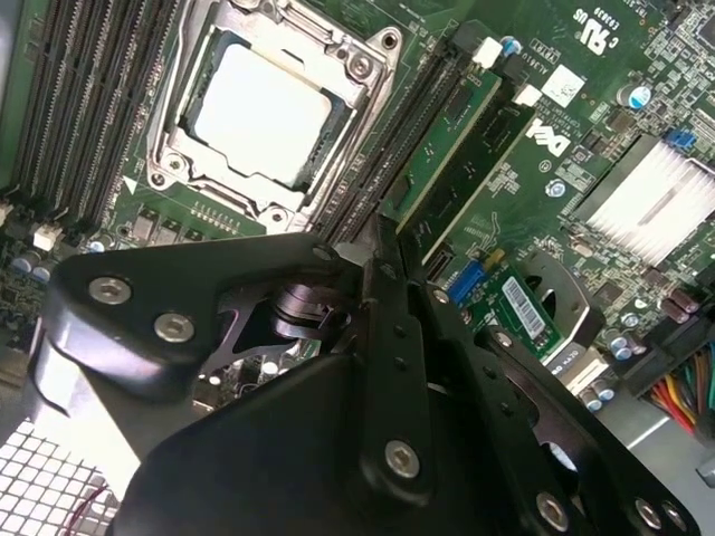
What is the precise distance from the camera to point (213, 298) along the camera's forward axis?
84mm

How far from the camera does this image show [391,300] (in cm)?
11.3

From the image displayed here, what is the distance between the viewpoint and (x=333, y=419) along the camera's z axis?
7.5 cm

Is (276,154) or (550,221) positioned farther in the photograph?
(550,221)

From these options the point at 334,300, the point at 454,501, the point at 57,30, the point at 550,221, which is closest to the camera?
the point at 454,501

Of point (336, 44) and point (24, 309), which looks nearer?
point (336, 44)

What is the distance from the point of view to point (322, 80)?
16.3 centimetres

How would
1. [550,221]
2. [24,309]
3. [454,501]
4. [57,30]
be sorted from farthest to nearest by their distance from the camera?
[24,309] → [550,221] → [57,30] → [454,501]

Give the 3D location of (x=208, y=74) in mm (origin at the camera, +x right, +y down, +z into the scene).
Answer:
(-54, -70, 162)

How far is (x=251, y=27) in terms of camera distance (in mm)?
154

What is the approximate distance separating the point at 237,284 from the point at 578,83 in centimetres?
15.4

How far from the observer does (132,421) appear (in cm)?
6.8

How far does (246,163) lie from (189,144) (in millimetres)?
23

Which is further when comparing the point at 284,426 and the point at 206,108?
the point at 206,108

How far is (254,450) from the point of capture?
2.52 inches

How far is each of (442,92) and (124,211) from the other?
14.4 centimetres

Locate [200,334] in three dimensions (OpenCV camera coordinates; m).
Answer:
(-0.026, 0.012, 0.075)

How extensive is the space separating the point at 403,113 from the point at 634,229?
0.109 m

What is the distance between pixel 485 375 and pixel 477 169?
0.091 metres

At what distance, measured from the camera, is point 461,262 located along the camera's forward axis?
0.684 feet

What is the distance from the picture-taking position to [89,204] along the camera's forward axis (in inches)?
7.50

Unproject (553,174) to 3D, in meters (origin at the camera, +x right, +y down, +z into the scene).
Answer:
(0.084, -0.038, 0.188)
